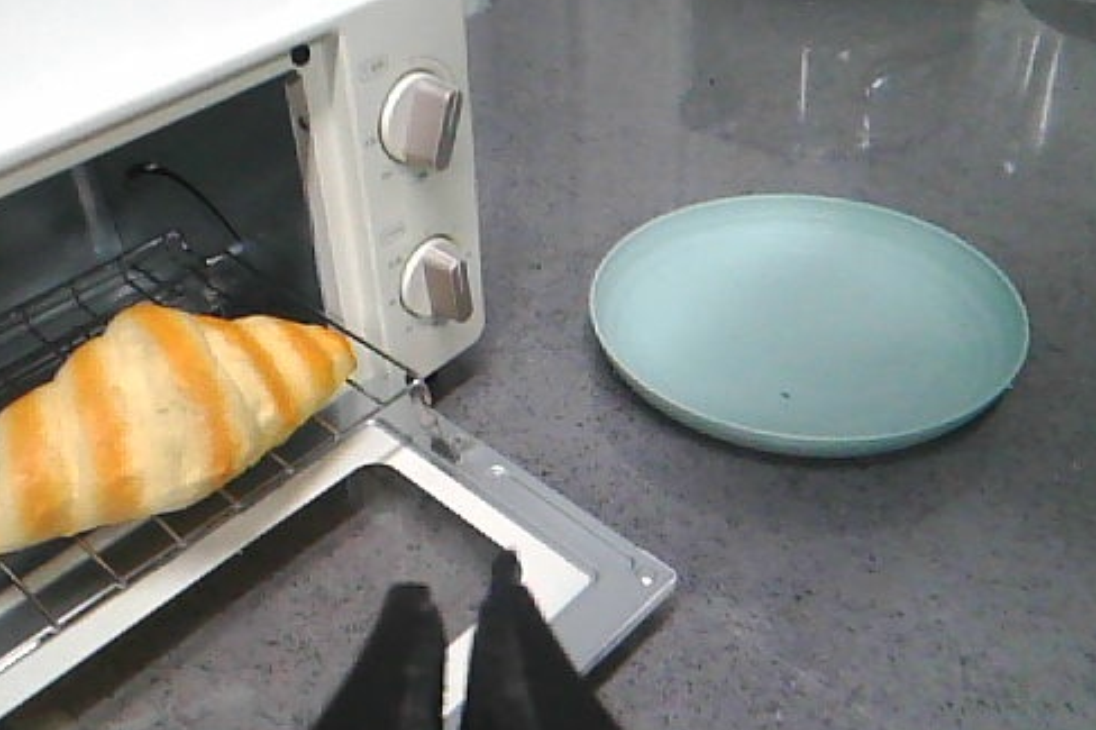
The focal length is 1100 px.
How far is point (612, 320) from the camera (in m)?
0.545
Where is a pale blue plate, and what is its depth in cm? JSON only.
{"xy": [793, 326], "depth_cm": 54.7}
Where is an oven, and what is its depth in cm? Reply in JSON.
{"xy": [23, 131], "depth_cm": 32.3}
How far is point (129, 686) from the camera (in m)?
0.410
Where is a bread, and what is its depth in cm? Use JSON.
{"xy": [174, 400], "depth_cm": 36.0}
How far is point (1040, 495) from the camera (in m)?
0.455
